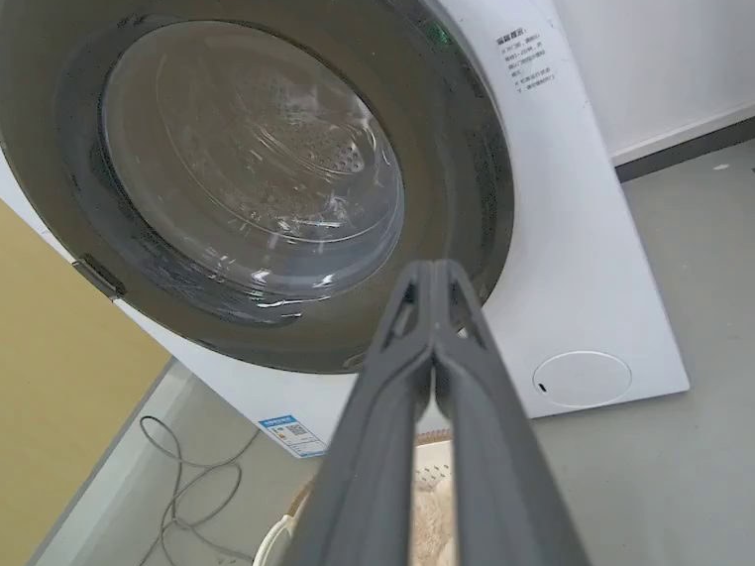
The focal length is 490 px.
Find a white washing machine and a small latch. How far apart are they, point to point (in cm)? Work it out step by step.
White washing machine: at (248, 80), depth: about 45.0 cm
Small latch: at (89, 267), depth: about 52.7 cm
Offset in the image plane: about 26.9 cm
Depth offset = 52.7 - 45.0 = 7.7 cm
Total distance = sqrt(offset in the image plane^2 + depth offset^2) = sqrt(26.9^2 + 7.7^2) = 28.0 cm
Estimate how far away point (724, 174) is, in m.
0.86
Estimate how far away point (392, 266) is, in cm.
49.8
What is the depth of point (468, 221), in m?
0.42
